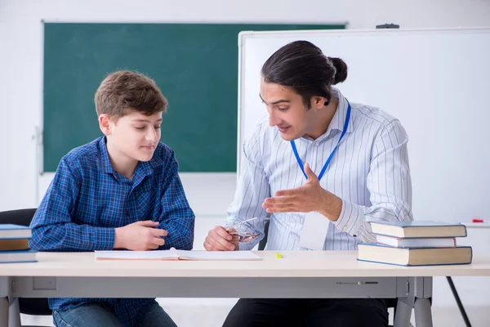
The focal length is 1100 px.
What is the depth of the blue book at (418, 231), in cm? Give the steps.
Edges: (371, 229), (466, 229)
Real size: about 23.3 cm
Size in pixels = 466 - 371 = 95 px
Distance = focal length * real size / size in pixels = 1100 * 23.3 / 95 = 269.8 cm
